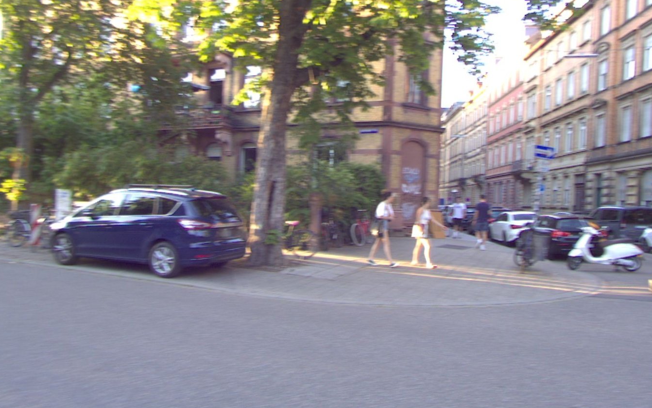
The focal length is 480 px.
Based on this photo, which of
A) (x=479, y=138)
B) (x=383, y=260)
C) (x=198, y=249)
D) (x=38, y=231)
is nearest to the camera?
(x=198, y=249)

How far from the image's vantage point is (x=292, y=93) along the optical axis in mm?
11347

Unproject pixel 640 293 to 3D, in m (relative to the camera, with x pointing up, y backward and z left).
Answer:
(-1.59, -9.00, -5.77)

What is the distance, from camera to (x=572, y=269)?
40.3 feet

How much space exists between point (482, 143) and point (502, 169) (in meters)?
10.2

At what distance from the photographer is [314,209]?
44.2 feet

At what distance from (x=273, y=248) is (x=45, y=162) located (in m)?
11.8

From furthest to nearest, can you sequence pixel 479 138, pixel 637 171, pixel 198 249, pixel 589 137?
pixel 479 138
pixel 589 137
pixel 637 171
pixel 198 249

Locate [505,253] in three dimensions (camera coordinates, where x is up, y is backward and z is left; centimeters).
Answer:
(-143, -1457, -538)

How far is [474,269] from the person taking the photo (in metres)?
11.1

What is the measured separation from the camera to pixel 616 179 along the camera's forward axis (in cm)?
2968

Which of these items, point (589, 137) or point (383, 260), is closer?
point (383, 260)

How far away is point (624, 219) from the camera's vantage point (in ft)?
71.9

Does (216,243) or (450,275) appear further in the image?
(450,275)

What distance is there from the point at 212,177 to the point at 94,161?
15.0ft

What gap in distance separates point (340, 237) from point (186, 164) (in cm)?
559

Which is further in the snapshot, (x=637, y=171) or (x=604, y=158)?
(x=604, y=158)

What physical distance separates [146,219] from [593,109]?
104ft

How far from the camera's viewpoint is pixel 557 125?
3800 cm

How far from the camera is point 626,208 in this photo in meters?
22.9

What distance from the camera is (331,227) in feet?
47.8

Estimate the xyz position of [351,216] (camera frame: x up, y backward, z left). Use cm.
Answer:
(-40, -1607, -84)

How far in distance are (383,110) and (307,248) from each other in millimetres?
8753
